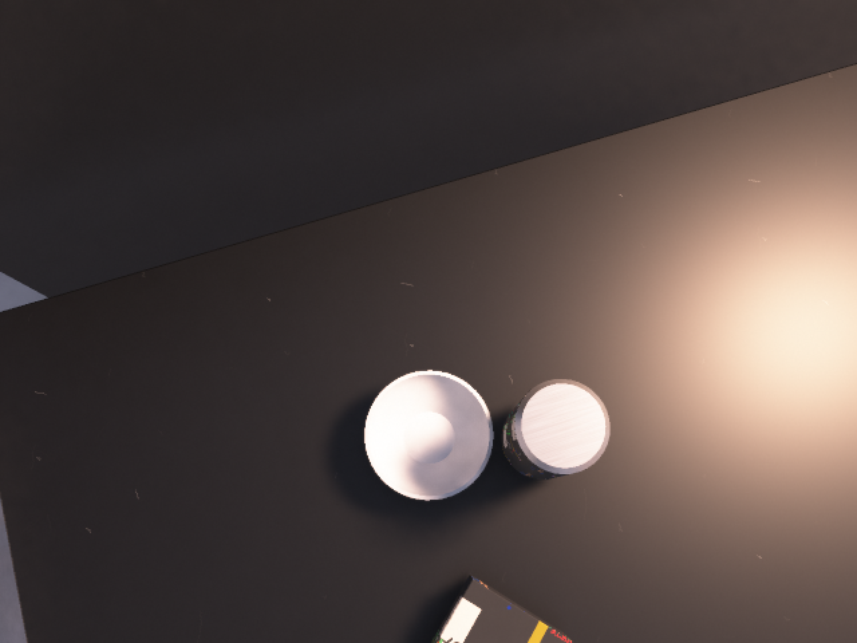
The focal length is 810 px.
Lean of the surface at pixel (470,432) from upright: 43 degrees
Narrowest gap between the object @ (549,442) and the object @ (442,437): 1 centimeter
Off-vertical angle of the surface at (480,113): 0 degrees
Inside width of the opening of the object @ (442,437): 10 centimeters
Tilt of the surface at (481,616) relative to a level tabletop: 0 degrees
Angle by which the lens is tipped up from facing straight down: 13 degrees
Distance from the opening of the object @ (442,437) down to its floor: 3 centimeters
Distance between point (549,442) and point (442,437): 14 centimeters
